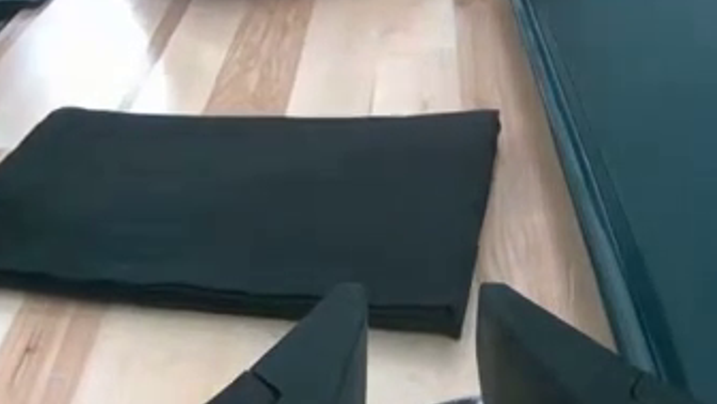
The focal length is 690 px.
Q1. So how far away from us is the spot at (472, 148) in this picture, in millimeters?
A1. 296

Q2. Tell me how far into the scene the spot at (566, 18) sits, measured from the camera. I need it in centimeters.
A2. 37.6

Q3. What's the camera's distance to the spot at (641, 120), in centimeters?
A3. 30.0

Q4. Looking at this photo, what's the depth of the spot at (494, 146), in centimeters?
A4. 29.6

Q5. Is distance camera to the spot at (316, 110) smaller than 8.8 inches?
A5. no

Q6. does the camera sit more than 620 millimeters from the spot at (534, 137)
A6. no

